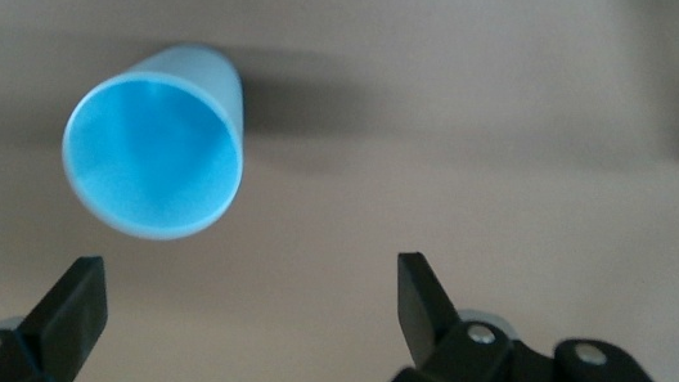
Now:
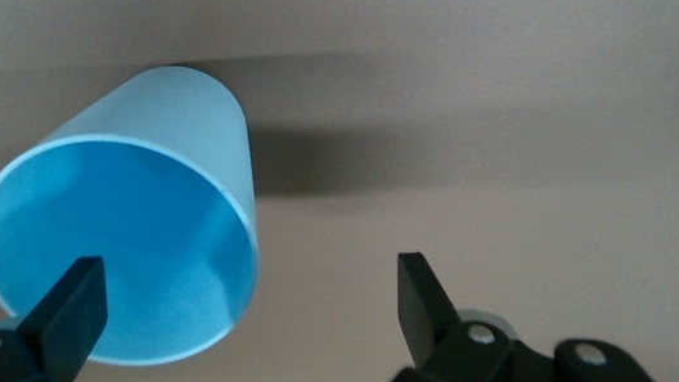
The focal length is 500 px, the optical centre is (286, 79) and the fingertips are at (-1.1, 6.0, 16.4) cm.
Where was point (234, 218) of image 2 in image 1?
[230, 146]
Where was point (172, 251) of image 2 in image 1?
[183, 167]
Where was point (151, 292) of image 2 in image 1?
[167, 189]
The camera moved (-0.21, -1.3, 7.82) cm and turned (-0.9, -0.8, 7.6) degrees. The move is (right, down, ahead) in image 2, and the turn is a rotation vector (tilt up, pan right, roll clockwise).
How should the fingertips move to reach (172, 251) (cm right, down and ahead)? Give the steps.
In image 1: (183, 167)
Lens distortion: small
Corrected for the turn = (183, 167) rotated by (0.9, 0.8, -7.6) degrees = (202, 171)
Disparity in y = 171 − 251 = -80 px
Pixels from centre = 171 − 79 = 92 px
Depth = (focal length × move down − pixels from centre × move ahead) / disparity = (500 × (-1.3) − 92 × 7.82) / (-80) = (-650 − 719.44) / (-80) = -1369.44 / (-80) = 17.1 cm
Right of the camera = (x − centre x) × depth / focal length = (172 − 286) × 17.1 / 500 = -3.9 cm
Down from the camera = (y − centre y) × depth / focal length = (251 − 79) × 17.1 / 500 = 5.9 cm
From the fingertips = (right, down, depth) − fingertips = (-3.9, 5.9, 17.1) − (-1.1, 6.0, 16.4) = (-2.8, -0.1, 0.7) cm
Between the fingers? maybe
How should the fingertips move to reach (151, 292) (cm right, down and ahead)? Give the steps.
In image 1: (167, 189)
Lens distortion: small
Corrected for the turn = (167, 189) rotated by (0.9, 0.8, -7.6) degrees = (190, 195)
Disparity in y = 195 − 292 = -97 px
Pixels from centre = 195 − 79 = 116 px
Depth = (focal length × move down − pixels from centre × move ahead) / disparity = (500 × (-1.3) − 116 × 7.82) / (-97) = (-650 − 907.12) / (-97) = -1557.12 / (-97) = 16.1 cm
Right of the camera = (x − centre x) × depth / focal length = (151 − 286) × 16.1 / 500 = -4.3 cm
Down from the camera = (y − centre y) × depth / focal length = (292 − 79) × 16.1 / 500 = 6.9 cm
From the fingertips = (right, down, depth) − fingertips = (-4.3, 6.9, 16.1) − (-1.1, 6.0, 16.4) = (-3.2, 0.9, -0.3) cm
Between the fingers? maybe
